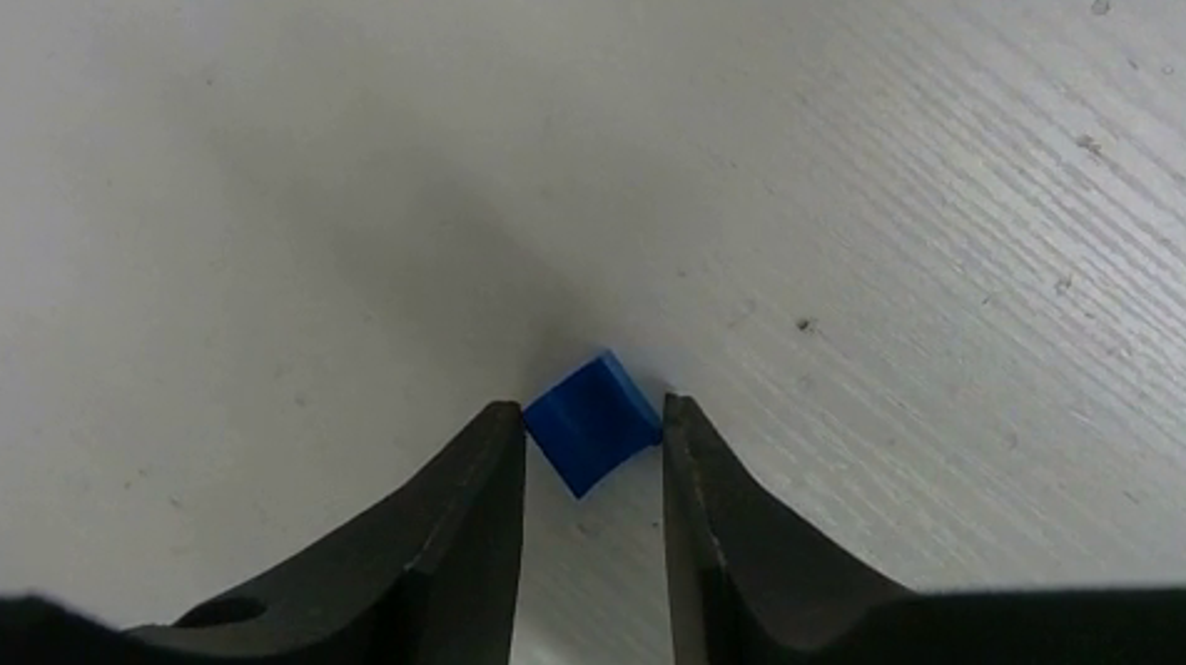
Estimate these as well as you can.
Grasp planning: width of the tiny blue brick? approx. 18 mm
What depth does the camera see the tiny blue brick at? approx. 151 mm
